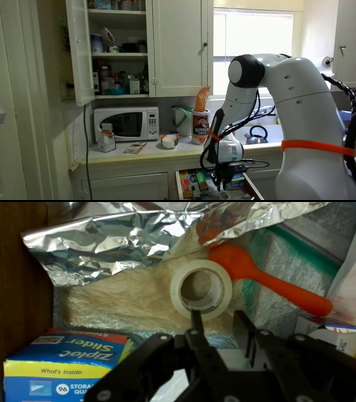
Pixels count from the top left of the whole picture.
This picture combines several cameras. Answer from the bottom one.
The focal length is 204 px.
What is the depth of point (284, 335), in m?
0.25
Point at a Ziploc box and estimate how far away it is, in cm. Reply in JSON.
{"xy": [64, 366], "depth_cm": 17.8}
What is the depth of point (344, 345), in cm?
19.6
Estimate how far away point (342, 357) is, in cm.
10.3
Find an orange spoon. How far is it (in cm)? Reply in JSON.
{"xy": [278, 285], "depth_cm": 23.7}
